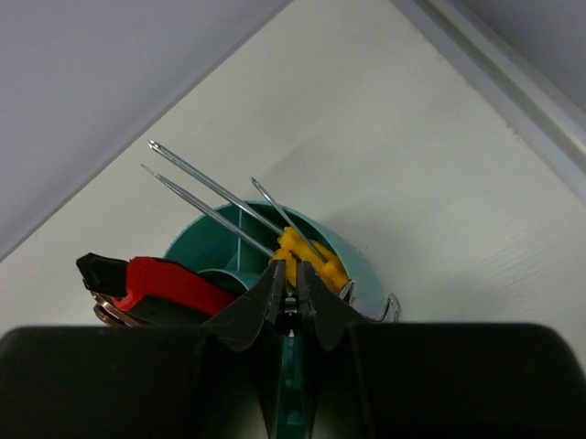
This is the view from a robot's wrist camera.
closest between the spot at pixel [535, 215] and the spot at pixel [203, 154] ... The spot at pixel [535, 215].
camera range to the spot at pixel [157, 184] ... 391 mm.
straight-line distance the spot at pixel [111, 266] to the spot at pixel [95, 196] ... 320 mm.
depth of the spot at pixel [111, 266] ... 156 mm.
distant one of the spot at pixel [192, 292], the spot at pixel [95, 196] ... The spot at pixel [95, 196].
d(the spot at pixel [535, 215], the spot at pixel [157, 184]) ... 345 mm.
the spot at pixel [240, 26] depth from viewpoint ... 385 mm.
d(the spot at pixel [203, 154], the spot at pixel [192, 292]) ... 222 mm.
